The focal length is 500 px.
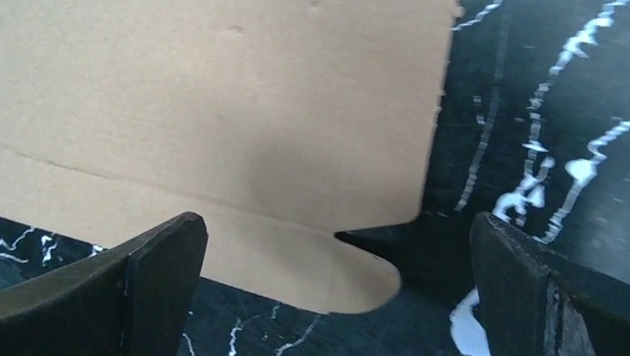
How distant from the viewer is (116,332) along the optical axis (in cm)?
10.0

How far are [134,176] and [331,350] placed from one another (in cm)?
10.4

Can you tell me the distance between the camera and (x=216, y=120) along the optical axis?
0.180m

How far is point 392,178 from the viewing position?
0.531 ft

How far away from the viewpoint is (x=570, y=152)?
14.0 cm

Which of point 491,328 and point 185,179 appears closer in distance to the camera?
point 491,328

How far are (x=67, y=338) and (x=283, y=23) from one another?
4.39 inches

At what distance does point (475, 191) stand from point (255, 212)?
0.080m

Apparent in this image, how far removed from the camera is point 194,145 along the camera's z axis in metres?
0.187

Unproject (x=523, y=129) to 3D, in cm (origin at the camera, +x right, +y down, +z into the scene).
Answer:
(6.2, -1.5, 14.3)

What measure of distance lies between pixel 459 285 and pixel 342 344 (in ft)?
0.175

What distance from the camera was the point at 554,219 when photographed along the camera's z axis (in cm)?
14.7

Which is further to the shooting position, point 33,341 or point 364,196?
point 364,196

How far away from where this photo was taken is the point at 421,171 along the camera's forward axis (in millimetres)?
157

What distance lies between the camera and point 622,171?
0.136m

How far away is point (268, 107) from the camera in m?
0.171

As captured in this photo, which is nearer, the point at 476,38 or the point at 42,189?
the point at 476,38

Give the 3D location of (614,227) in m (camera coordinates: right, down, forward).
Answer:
(0.090, 0.015, 0.141)

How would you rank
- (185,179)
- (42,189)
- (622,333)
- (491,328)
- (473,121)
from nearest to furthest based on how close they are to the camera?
(622,333) < (491,328) < (473,121) < (185,179) < (42,189)

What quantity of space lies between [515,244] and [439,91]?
58mm

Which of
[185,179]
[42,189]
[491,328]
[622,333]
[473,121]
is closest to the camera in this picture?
[622,333]

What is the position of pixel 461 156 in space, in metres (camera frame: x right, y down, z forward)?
(0.046, -0.007, 0.152)

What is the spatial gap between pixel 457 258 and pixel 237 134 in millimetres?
88
